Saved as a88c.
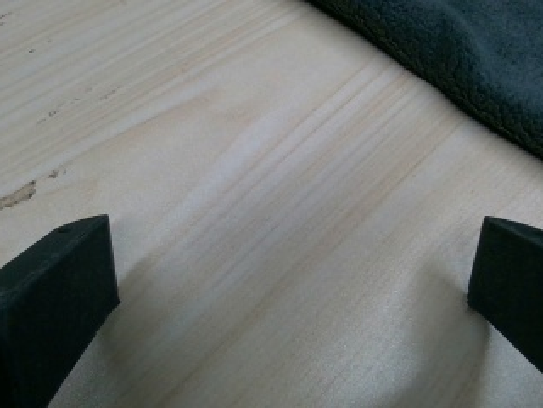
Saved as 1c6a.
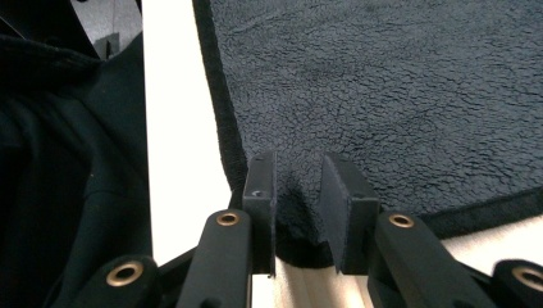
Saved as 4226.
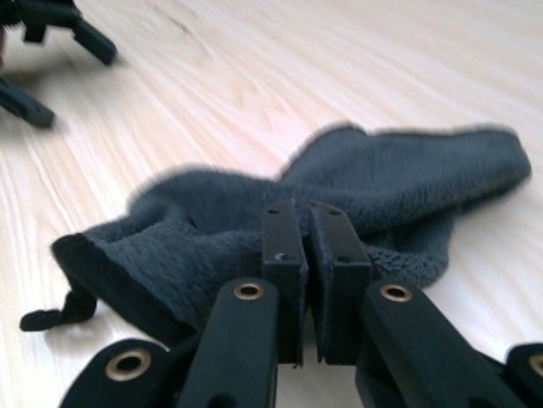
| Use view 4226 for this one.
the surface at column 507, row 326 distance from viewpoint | 17.9 centimeters |
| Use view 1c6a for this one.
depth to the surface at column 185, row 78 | 16.2 centimeters |
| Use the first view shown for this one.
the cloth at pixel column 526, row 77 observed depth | 12.5 centimeters |
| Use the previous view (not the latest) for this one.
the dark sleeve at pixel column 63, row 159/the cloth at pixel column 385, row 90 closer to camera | the cloth |
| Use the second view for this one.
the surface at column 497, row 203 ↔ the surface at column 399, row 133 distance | 4.7 centimeters |
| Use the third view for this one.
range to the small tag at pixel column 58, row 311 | 18.8 centimeters |
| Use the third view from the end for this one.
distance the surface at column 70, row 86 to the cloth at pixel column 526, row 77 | 15.7 centimeters |
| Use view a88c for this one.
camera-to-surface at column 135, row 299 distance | 9.4 centimeters |
